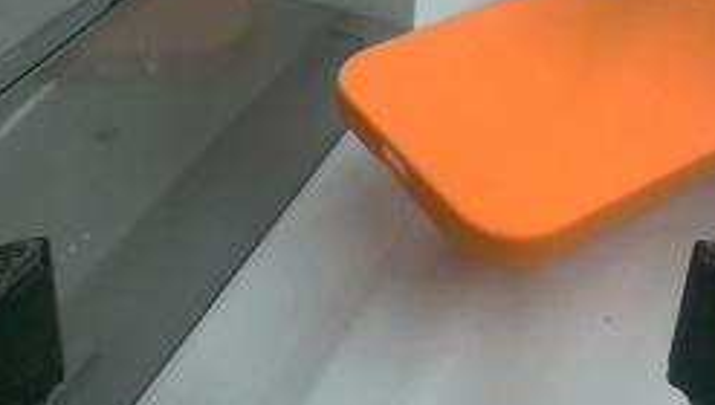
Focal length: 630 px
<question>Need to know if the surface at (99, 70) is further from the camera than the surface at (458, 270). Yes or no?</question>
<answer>no</answer>
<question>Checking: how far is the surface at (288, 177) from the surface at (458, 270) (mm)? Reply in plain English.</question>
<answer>It comes to 61 millimeters.</answer>
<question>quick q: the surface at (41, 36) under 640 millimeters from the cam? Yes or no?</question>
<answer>yes</answer>
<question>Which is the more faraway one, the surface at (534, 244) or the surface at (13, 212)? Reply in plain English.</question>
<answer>The surface at (534, 244) lies farther out.</answer>
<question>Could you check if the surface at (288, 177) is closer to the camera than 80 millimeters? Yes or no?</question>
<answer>no</answer>
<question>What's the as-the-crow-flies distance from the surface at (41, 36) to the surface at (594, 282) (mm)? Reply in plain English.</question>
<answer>That's roughly 258 millimeters.</answer>
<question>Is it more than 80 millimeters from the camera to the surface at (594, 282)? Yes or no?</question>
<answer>yes</answer>
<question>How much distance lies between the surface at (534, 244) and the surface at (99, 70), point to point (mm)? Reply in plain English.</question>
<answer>~89 millimeters</answer>
